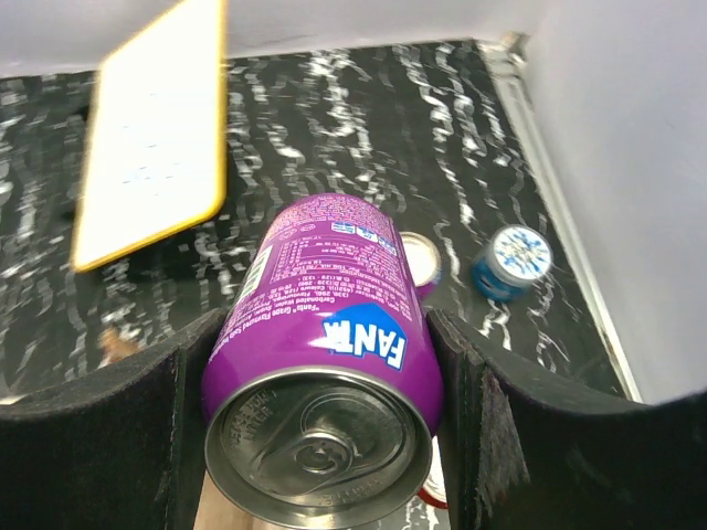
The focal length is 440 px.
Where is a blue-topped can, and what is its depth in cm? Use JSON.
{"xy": [516, 258], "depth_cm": 45.1}
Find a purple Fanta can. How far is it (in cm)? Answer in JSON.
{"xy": [323, 392], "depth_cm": 9.6}
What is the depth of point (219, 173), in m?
0.381
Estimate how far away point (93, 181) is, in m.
0.481
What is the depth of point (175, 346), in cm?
10.5
